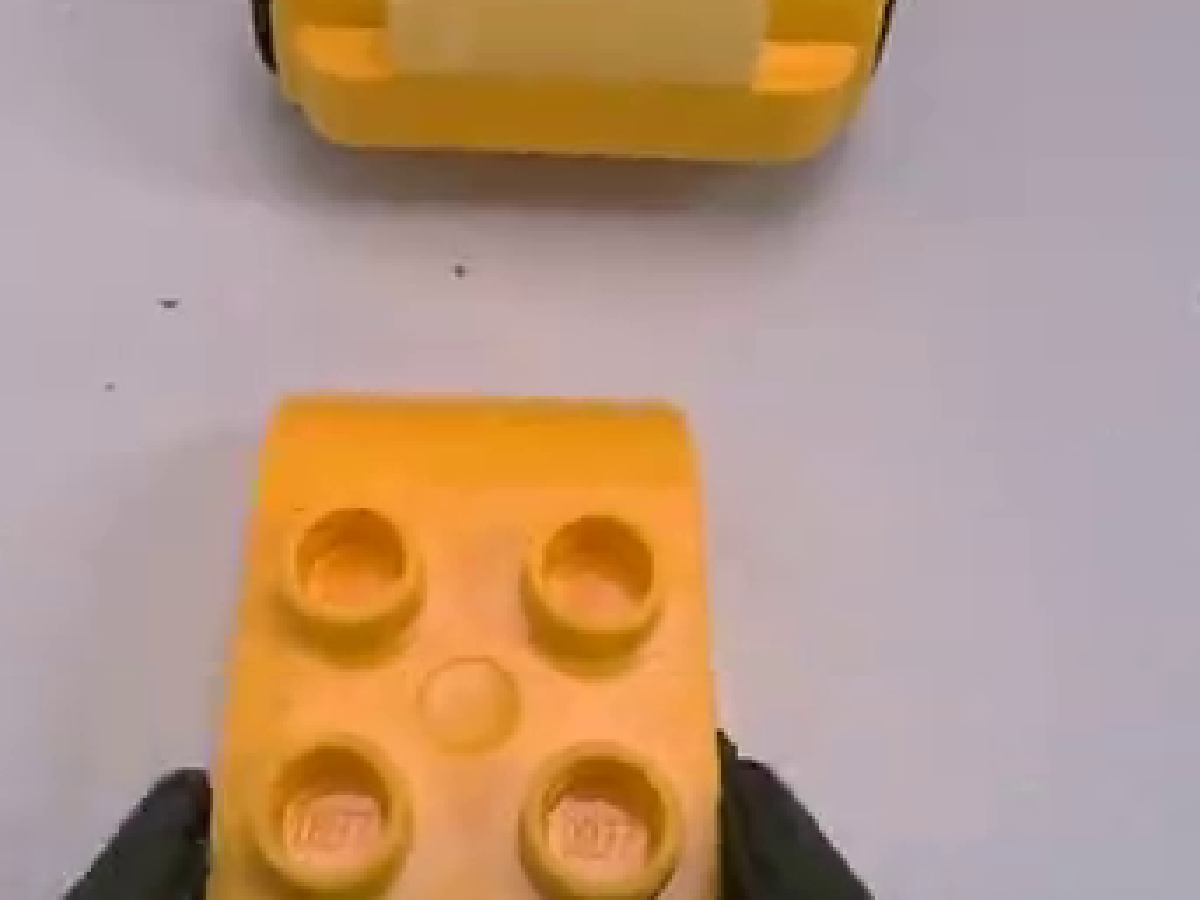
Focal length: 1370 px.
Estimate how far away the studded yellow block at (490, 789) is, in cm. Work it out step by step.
Real size: about 3.2 cm
Endpoints: (218, 789), (715, 789)
Apparent size = 715 - 218 = 497 px
Depth = focal length * real size / apparent size = 1370 * 3.2 / 497 = 8.8 cm
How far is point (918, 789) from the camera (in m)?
0.106
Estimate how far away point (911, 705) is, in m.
0.109
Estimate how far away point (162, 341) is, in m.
0.130
